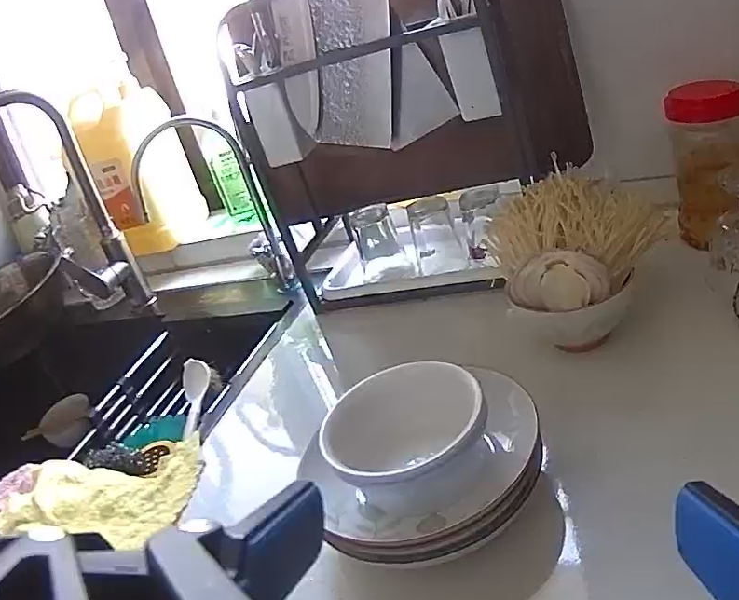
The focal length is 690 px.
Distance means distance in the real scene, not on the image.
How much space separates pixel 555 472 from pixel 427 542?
0.421 ft

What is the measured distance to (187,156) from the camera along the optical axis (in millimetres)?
1151

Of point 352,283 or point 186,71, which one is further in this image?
point 186,71

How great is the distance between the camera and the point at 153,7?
1.041 meters

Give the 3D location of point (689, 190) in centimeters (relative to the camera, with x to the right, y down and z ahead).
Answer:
(33.5, -12.0, 67.0)

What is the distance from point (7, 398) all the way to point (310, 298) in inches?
28.43

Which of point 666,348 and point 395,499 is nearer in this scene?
point 395,499

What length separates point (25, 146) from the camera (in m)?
1.356

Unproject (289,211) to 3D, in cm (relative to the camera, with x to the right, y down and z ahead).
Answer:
(-10.5, -11.4, 88.4)

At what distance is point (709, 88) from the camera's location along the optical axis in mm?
637

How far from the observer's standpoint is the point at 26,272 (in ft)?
3.945

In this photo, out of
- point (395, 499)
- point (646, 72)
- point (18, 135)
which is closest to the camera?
point (395, 499)

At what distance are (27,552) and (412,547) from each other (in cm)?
36.5

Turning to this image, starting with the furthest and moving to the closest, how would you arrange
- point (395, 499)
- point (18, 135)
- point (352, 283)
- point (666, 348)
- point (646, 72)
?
point (18, 135) > point (352, 283) > point (646, 72) > point (666, 348) > point (395, 499)

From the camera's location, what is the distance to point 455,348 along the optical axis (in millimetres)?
678

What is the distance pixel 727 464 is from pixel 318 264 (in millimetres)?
636

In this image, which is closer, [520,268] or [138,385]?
[520,268]

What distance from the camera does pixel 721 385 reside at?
497mm

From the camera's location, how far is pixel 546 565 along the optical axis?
1.369 feet

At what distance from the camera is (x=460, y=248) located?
80.5 cm

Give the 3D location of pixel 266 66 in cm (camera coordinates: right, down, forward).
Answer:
(-11.5, -24.5, 70.0)

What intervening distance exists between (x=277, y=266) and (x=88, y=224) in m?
0.377

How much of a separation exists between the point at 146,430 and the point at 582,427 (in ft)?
2.012
